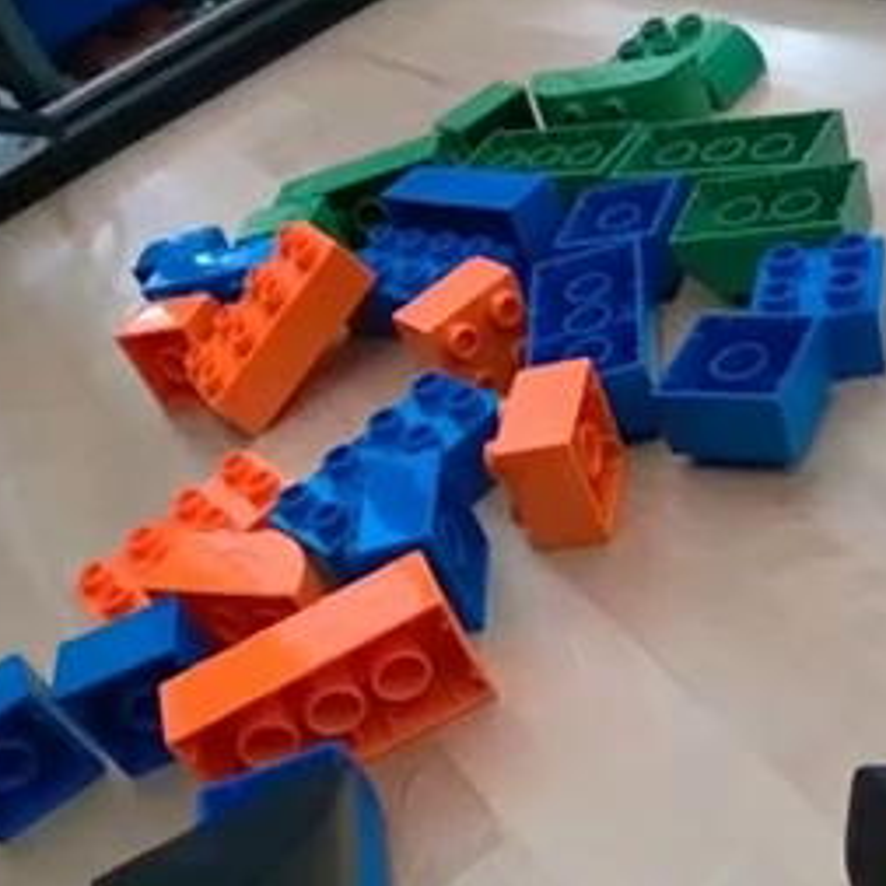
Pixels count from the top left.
Q1. In the real world, how long is the orange block at pixel (358, 670)? A rough figure will do.
A1. 6 centimeters

Q2. Say the depth of the blue block at pixel (1, 758). A rough figure will do.
A2. 27 centimeters

Q3. The orange block at pixel (358, 670) — depth? A rough figure will do.
A3. 24 centimeters

Q4. I'm about to grab the orange block at pixel (358, 670). How wide is it? A rough figure will do.
A4. 3 centimeters

